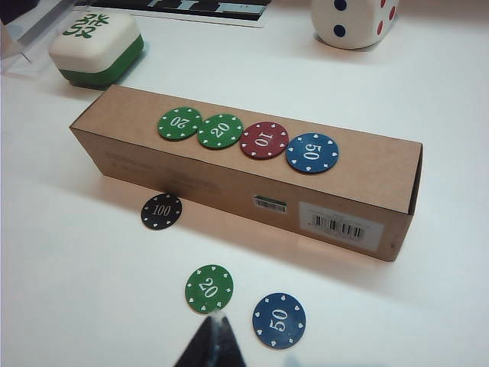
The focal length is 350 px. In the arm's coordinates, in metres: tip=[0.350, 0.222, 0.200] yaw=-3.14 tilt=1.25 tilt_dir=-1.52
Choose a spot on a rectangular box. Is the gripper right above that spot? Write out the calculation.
Rectangular box: at (229, 180)
Spot straight below the gripper: below the image
Gap right in the image ≈ -0.026 m
Gap up in the image ≈ 0.142 m
Image right, in the arm's axes = (cos(yaw), sin(yaw)) = (cos(-3.14), sin(-3.14)) = (-1.000, -0.002)
Image up, in the arm's axes = (-sin(yaw), cos(yaw)) = (0.002, -1.000)
Move = gap right * image right + gap up * image up = -0.026 * (-1.000, -0.002) + 0.142 * (0.002, -1.000) = (0.026, -0.142) m
Goal = tip + move = (0.350, 0.222) + (0.026, -0.142) = (0.376, 0.080) m
Length of the move = sqrt(0.026^2 + (-0.142)^2) = 0.144 m
Lined up (within 0.02 m)? 0.144 >= 0.02, so no
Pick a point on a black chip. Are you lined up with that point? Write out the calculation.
Black chip: at (161, 209)
Spot straight below the gripper: below the image
Gap right in the image ≈ -0.101 m
Gap up in the image ≈ 0.153 m
Image right, in the arm's axes = (cos(yaw), sin(yaw)) = (cos(-3.14), sin(-3.14)) = (-1.000, -0.002)
Image up, in the arm's axes = (-sin(yaw), cos(yaw)) = (0.002, -1.000)
Move = gap right * image right + gap up * image up = -0.101 * (-1.000, -0.002) + 0.153 * (0.002, -1.000) = (0.101, -0.153) m
Goal = tip + move = (0.350, 0.222) + (0.101, -0.153) = (0.451, 0.069) m
Length of the move = sqrt(0.101^2 + (-0.153)^2) = 0.183 m
Lined up (within 0.02 m)? 0.183 >= 0.02, so no
